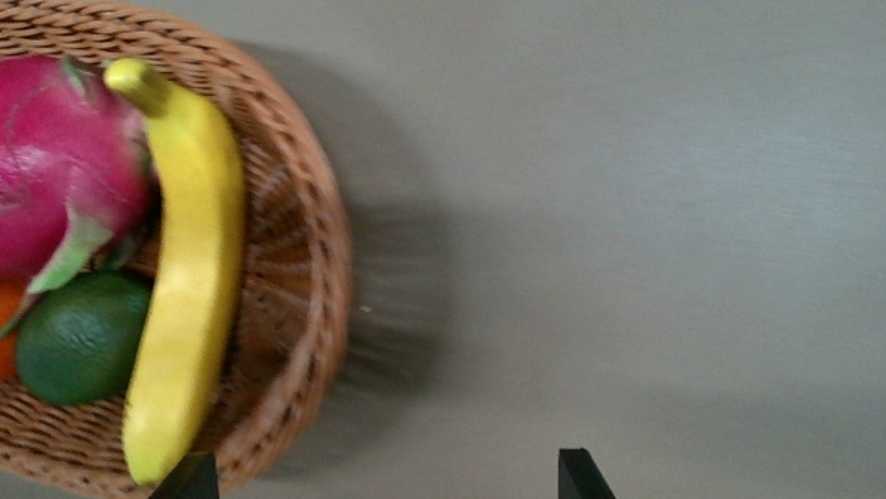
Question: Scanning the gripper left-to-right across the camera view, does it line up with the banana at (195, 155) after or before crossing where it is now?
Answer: before

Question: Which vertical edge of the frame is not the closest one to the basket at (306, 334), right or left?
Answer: right

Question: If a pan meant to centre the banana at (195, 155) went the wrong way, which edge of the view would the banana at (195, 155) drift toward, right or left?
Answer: left

